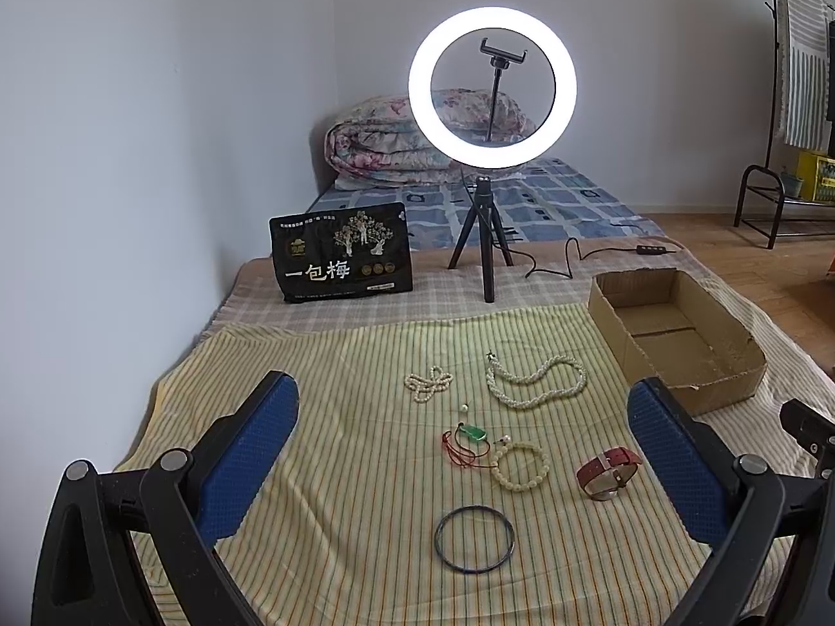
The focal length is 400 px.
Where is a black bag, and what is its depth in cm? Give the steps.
Position in the image: (337, 254)
Edges: (335, 210), (346, 297)
Size in pixels = √((346 − 335)² + (297 − 210)²) = 88 px
True size ≈ 14.7 cm
Depth = focal length × true size / size in pixels = 400 × 14.7 / 88 = 66.8 cm
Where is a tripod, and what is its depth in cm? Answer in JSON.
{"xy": [481, 210], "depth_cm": 65.2}
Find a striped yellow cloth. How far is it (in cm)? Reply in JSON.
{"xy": [330, 556], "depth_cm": 26.1}
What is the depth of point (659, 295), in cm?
59.0
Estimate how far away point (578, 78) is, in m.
1.70
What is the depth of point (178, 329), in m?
0.49
